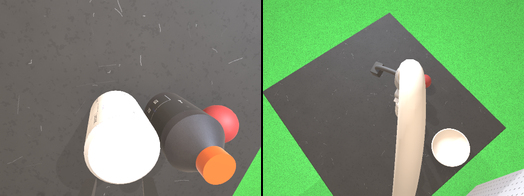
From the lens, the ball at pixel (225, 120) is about 10.0 inches away.
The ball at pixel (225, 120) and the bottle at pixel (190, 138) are 4.0 inches apart.
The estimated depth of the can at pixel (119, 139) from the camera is 6.9 inches.
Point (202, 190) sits 13.7 inches from the camera.
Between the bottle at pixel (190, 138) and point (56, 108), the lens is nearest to the bottle at pixel (190, 138).
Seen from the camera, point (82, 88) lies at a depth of 10.5 inches.
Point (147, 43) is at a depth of 10.4 inches.
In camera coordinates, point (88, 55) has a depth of 10.1 inches.
